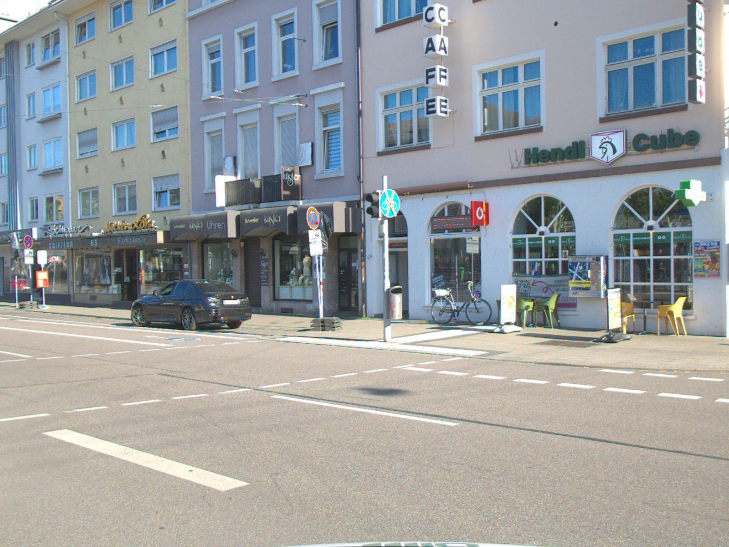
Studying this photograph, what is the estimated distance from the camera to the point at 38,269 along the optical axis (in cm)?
4369

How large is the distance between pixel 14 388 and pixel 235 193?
19.1 m

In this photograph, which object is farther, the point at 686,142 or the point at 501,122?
the point at 501,122

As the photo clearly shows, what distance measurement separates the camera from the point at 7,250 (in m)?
44.6

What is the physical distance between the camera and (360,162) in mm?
24302

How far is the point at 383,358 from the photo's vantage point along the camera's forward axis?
12.9 m

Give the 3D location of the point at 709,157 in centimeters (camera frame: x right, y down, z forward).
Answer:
(787, -253, 1658)

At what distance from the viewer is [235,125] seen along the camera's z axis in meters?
29.0

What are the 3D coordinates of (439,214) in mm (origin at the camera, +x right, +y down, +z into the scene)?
(2273, -1704, 22274)

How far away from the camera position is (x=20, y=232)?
36428 millimetres

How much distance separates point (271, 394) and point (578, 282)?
11.6 metres

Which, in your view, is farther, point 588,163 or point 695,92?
point 588,163

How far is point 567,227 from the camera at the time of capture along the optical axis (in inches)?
887

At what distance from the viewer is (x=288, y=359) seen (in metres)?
12.9

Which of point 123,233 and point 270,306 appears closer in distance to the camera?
point 270,306

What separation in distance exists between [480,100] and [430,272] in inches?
202

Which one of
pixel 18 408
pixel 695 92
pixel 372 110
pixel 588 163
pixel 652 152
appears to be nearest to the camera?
pixel 18 408

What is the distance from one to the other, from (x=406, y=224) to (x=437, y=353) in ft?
35.7

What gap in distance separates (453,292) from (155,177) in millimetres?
17941

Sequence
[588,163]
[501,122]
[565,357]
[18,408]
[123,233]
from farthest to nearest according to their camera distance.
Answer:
[123,233], [501,122], [588,163], [565,357], [18,408]

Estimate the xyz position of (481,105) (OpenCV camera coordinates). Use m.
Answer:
(3.38, -4.61, 21.16)

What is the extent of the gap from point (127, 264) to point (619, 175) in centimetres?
2544

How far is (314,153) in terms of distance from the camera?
2588 centimetres
